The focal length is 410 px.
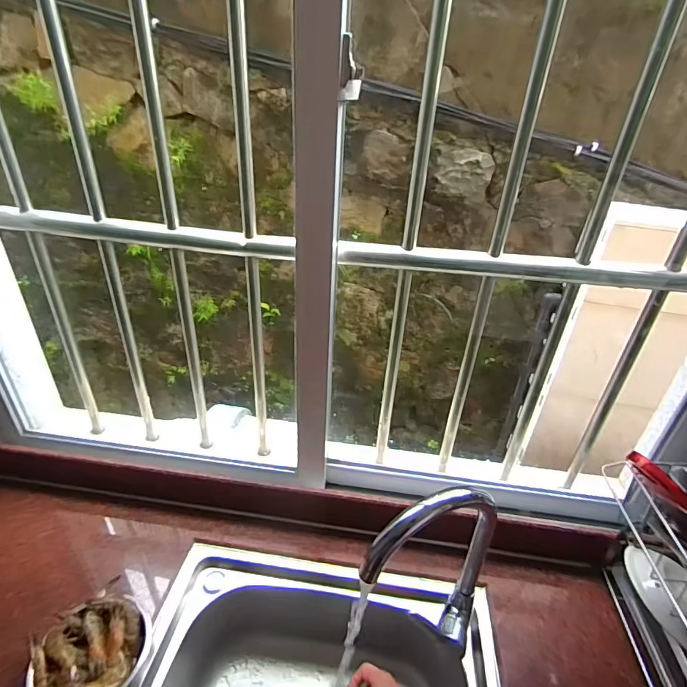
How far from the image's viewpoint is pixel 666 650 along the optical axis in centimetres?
56.2

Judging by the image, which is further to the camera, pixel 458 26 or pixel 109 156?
pixel 109 156

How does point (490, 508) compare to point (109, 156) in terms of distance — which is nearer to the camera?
point (490, 508)

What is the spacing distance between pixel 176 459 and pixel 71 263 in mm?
1708

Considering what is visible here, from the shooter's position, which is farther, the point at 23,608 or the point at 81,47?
the point at 81,47

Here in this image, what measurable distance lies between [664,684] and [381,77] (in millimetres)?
1764

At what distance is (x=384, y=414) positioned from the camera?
0.83 metres

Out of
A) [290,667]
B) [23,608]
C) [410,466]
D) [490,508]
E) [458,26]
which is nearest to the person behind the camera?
[490,508]

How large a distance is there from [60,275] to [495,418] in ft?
7.32

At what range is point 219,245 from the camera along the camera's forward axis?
0.68 meters

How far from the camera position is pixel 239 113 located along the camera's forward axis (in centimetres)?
58.5

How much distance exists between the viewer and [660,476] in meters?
0.44

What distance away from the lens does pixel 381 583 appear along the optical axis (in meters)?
0.68

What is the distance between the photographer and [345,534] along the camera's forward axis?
0.72 metres

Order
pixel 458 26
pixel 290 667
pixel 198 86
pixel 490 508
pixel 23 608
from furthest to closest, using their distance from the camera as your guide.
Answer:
pixel 198 86 > pixel 458 26 > pixel 290 667 > pixel 23 608 > pixel 490 508

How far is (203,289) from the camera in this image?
6.599 feet

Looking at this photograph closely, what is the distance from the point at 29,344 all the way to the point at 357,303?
123.3cm

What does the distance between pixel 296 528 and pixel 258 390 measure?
0.27 m

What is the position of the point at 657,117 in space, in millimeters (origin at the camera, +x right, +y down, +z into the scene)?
(1173, -844, 1547)

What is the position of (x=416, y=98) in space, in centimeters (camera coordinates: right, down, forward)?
(27.0, -90.7, 153.3)

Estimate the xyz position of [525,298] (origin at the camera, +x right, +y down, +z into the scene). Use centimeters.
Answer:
(78.8, -19.5, 179.3)

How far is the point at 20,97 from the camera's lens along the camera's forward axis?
5.491 ft

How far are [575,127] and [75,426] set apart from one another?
187.7 centimetres
